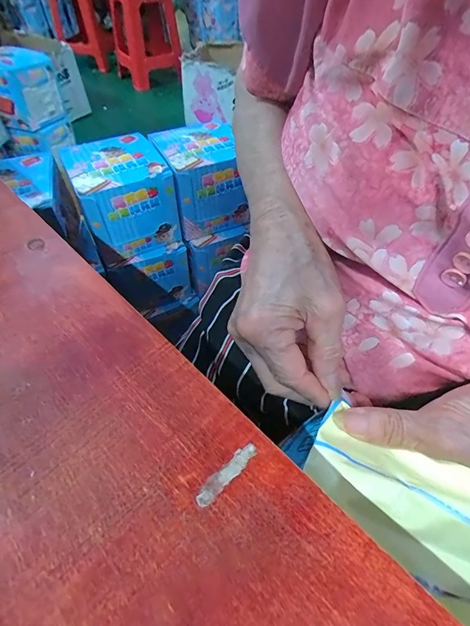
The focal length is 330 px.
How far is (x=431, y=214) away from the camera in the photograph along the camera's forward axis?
18.1cm

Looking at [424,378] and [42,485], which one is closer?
[42,485]

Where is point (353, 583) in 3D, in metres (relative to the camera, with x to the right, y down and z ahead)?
(0.032, 0.074, 0.092)

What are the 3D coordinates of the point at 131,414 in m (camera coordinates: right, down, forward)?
(-0.037, 0.037, 0.120)

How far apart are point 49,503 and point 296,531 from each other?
0.076 meters

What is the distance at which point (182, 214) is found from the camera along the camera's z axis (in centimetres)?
57.6

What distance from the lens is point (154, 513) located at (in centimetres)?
10.1

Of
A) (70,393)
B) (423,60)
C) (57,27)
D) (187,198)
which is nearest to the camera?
(70,393)

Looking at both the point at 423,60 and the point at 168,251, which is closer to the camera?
the point at 423,60

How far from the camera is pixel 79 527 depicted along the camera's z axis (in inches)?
3.89

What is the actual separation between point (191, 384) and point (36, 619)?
0.075 m

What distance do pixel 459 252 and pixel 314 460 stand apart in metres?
0.140

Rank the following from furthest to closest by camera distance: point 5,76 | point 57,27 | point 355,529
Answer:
point 57,27 > point 5,76 > point 355,529

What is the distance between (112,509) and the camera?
0.102m

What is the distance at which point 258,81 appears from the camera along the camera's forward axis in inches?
10.63

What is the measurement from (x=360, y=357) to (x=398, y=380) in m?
0.029

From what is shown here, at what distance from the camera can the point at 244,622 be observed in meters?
0.087

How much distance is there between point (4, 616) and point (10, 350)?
3.44 inches

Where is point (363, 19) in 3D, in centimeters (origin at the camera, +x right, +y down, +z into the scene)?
(6.8, -15.5, 17.6)

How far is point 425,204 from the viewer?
176mm

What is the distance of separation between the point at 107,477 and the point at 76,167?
1.714 ft

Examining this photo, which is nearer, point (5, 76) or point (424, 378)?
point (424, 378)

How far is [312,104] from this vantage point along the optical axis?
0.214 m
